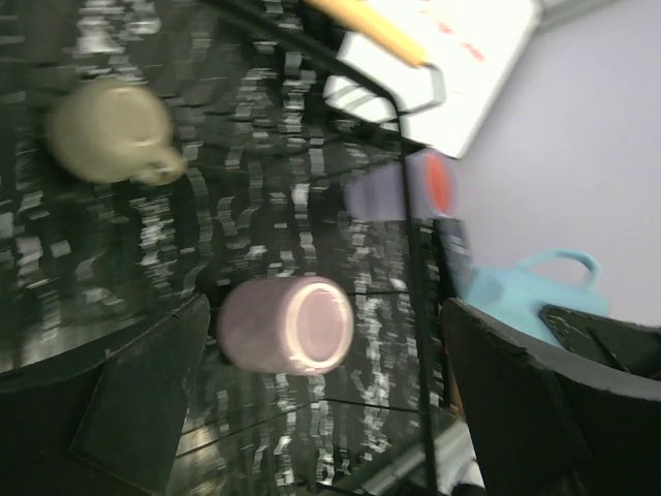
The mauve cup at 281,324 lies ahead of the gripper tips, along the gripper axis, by 0.077 metres.
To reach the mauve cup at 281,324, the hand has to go left.
